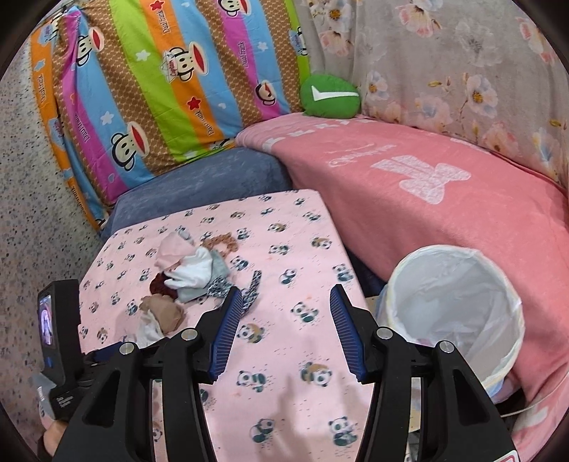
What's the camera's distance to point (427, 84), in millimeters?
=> 619 mm
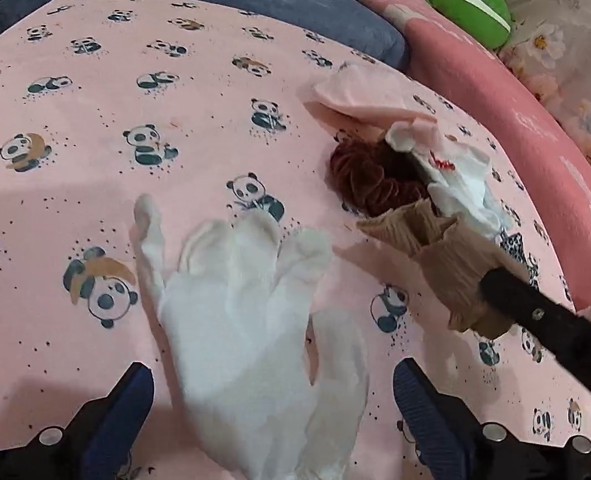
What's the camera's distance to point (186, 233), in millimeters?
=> 155 mm
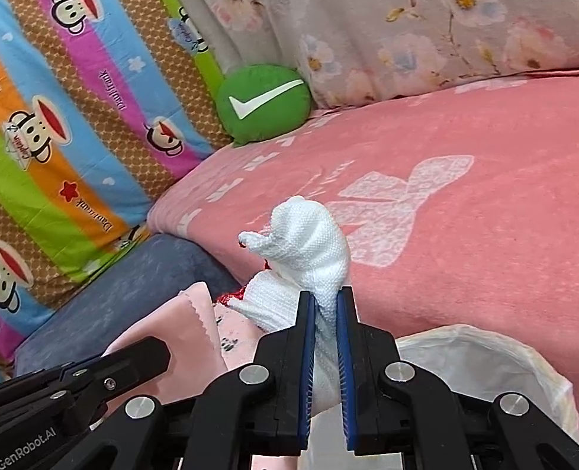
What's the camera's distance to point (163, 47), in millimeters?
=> 1120 mm
